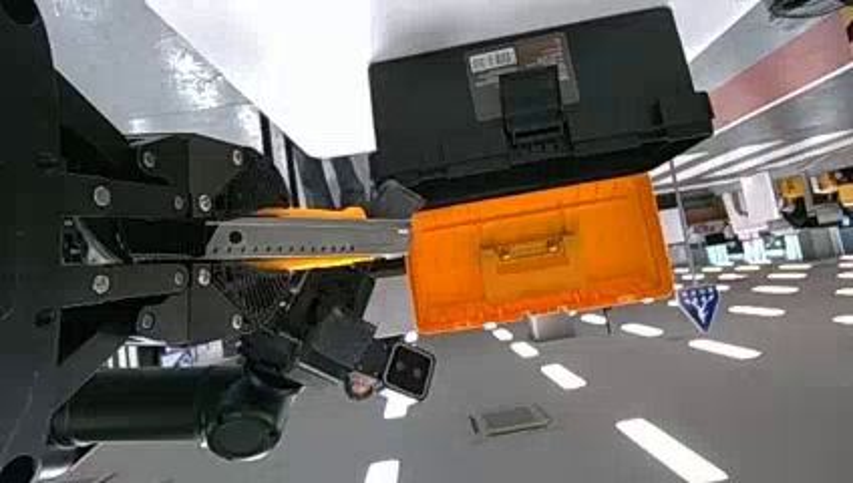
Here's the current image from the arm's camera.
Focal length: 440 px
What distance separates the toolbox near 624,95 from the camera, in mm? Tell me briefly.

The camera sees the toolbox near 624,95 at a depth of 445mm.

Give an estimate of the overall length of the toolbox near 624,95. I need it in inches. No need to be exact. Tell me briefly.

The length of the toolbox near 624,95 is about 13in.

